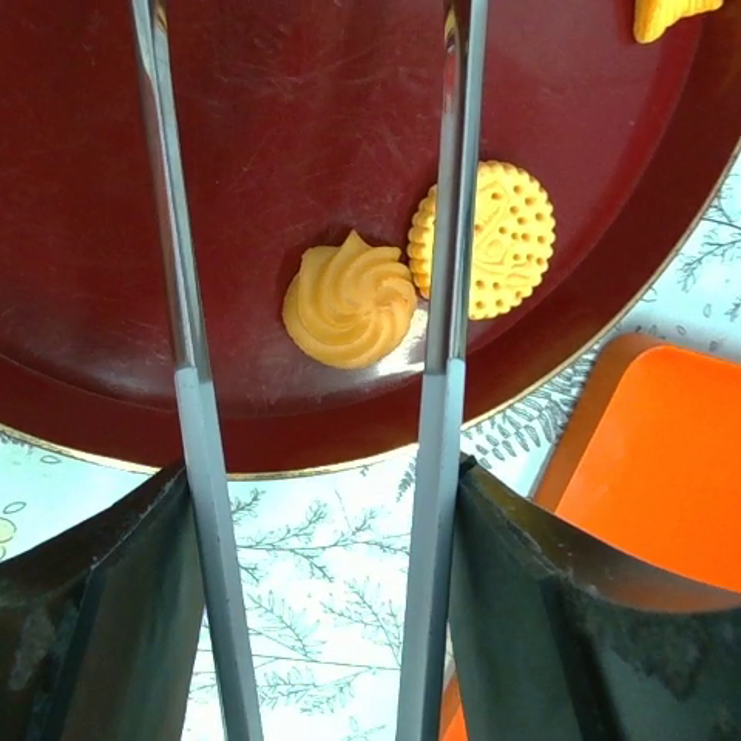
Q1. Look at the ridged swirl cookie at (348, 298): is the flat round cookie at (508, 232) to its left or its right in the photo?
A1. right

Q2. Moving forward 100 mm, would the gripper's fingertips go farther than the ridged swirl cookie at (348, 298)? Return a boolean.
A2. true

